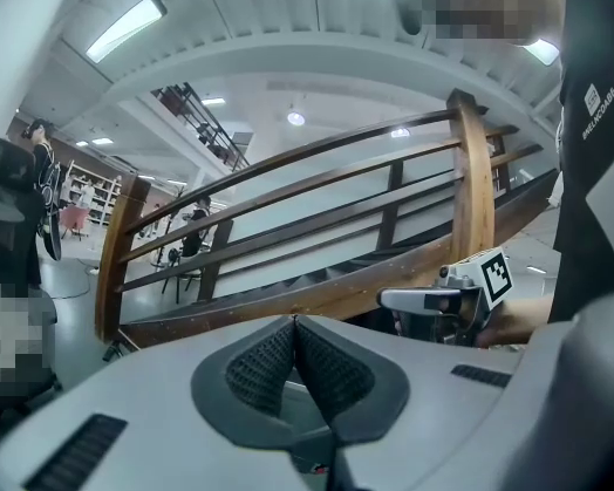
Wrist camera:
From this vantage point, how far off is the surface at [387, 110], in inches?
I'd say 151.9 in.
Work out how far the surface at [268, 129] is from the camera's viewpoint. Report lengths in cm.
497.6 cm from the camera.
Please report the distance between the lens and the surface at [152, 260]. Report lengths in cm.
Its depth is about 320.7 cm.
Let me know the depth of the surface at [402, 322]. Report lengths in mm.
259 mm.
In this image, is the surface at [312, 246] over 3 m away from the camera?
no
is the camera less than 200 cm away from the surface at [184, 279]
no
